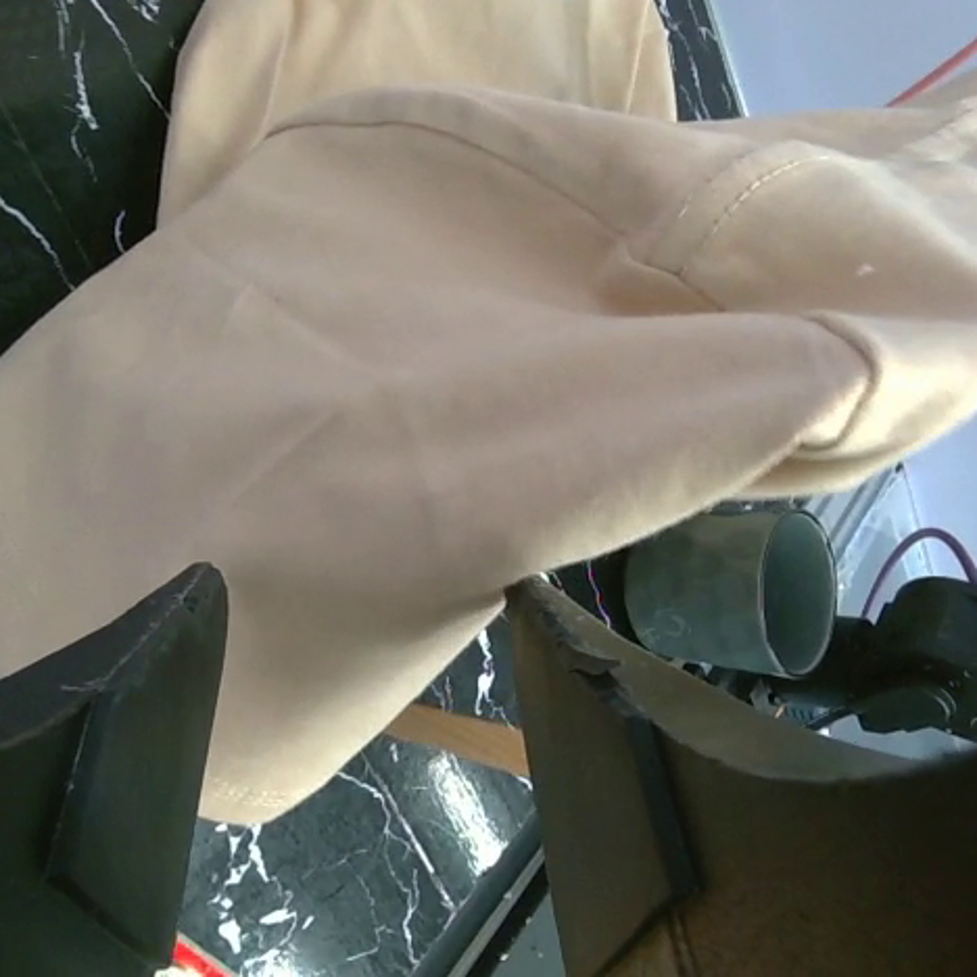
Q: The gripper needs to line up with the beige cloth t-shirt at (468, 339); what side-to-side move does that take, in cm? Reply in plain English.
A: For the fingers to line up with the beige cloth t-shirt at (468, 339), the hand should shift 2.0 cm to the right.
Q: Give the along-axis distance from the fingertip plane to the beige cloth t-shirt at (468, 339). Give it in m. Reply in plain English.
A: Looking down the gripper's axis, the fingertips are behind the beige cloth t-shirt at (468, 339) by 0.049 m.
